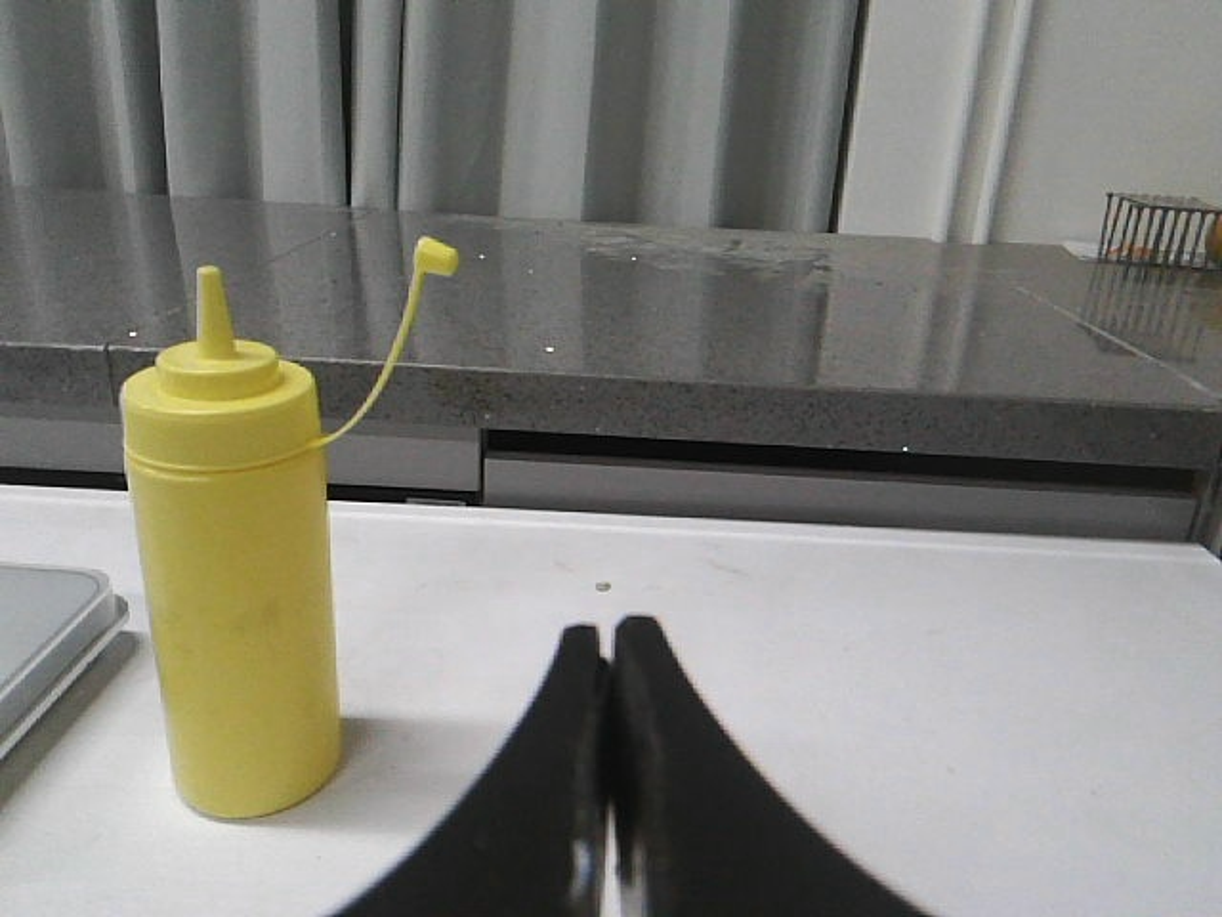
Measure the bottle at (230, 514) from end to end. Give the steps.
Real size ~ 19.8 cm
Opposite edges: (201, 268), (267, 812)
Size in pixels = sqrt((267 - 201)**2 + (812 - 268)**2) = 548 px
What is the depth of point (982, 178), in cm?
108.1
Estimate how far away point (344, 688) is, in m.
0.43
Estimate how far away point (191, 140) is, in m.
1.12
